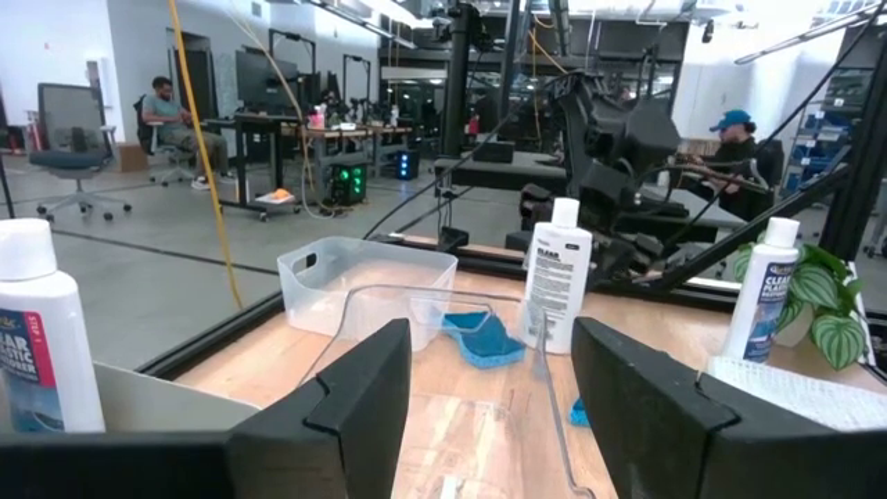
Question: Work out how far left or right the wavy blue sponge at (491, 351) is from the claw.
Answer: right 1.5 inches

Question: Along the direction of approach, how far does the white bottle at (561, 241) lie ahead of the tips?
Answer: roughly 14.5 inches

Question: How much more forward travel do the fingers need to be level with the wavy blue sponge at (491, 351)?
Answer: roughly 13.3 inches

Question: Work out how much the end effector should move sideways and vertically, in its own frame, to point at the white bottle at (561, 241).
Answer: right 4.5 inches; down 3.9 inches

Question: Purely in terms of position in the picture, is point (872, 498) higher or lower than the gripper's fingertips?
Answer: lower

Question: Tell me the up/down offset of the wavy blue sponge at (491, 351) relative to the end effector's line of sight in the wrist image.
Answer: down 8.6 inches

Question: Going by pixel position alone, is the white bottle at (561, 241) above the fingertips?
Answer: yes

